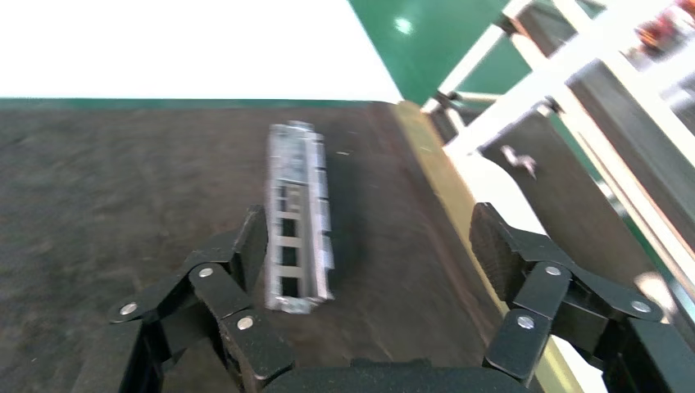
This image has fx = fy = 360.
<question>How far away does the point at (447,307) sit from the point where this was shot?</question>
<answer>0.29 m.</answer>
<question>Does the camera see the point at (180,123) from a shorter distance than the point at (556,209)? (yes/no)</question>
<answer>Yes.</answer>
<question>Any idea how far the point at (447,307) is from the point at (407,226)?</question>
<answer>0.07 m.</answer>
